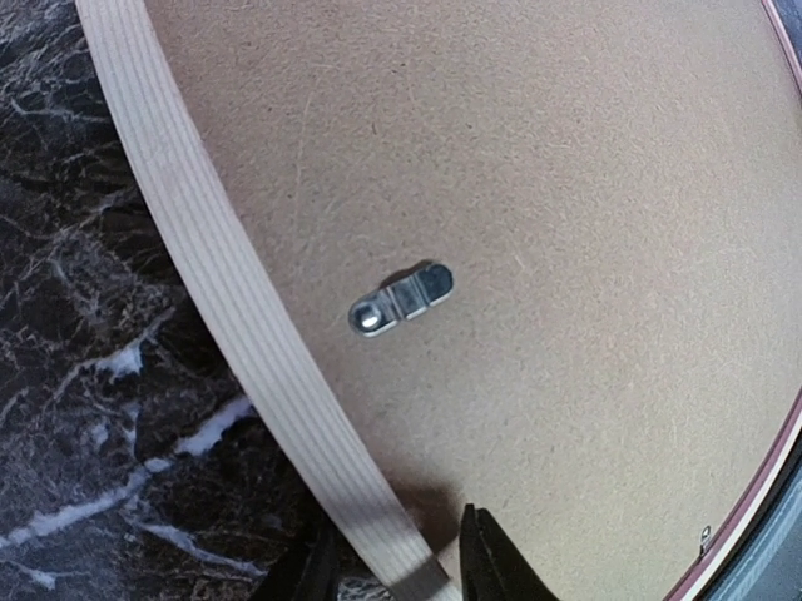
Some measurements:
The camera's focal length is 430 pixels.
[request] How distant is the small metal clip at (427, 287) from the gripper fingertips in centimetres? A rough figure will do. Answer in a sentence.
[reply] Right now, the small metal clip at (427, 287) is 6 cm from the gripper tips.
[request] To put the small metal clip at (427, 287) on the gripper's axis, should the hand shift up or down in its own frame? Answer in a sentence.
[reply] For pointing at the small metal clip at (427, 287), the required vertical shift in the gripper's frame is up.
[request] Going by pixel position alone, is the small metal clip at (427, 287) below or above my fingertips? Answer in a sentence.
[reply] The small metal clip at (427, 287) appears above the fingertips in the shot.
